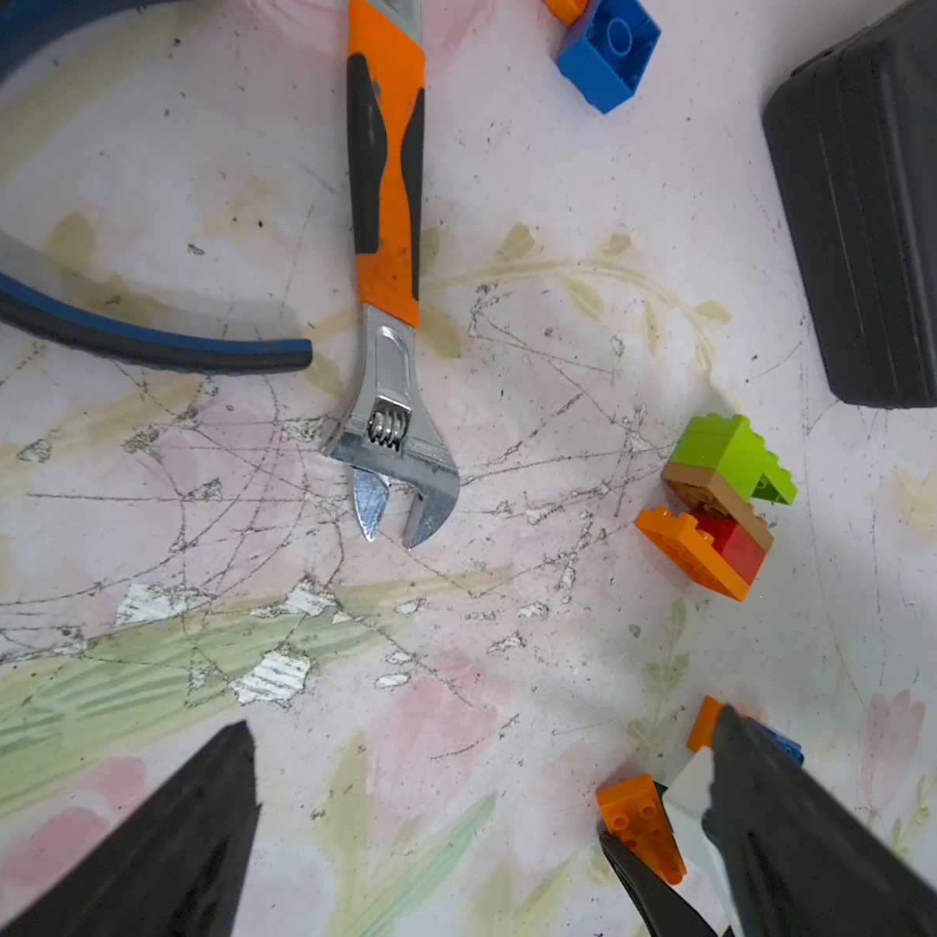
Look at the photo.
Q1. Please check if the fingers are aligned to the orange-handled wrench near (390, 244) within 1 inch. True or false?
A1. false

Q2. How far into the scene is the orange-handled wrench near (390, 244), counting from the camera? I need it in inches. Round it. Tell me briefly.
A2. The depth is 8 inches.

